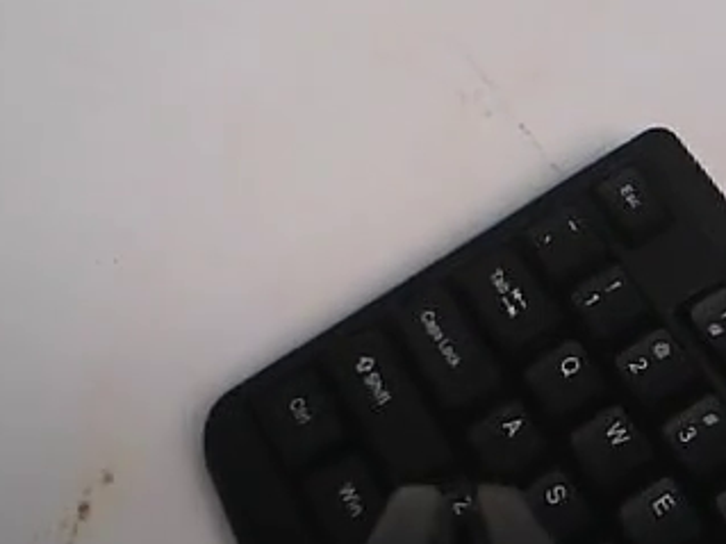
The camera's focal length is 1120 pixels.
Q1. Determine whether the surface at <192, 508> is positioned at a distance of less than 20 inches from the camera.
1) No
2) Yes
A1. 2

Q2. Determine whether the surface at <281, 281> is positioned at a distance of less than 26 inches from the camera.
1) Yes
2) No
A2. 1

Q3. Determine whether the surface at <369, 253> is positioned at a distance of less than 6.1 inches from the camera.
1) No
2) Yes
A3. 1

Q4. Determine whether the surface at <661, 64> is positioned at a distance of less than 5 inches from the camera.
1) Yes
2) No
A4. 2

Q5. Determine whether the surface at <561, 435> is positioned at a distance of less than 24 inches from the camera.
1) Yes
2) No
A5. 1

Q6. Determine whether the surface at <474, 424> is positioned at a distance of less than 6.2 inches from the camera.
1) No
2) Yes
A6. 1

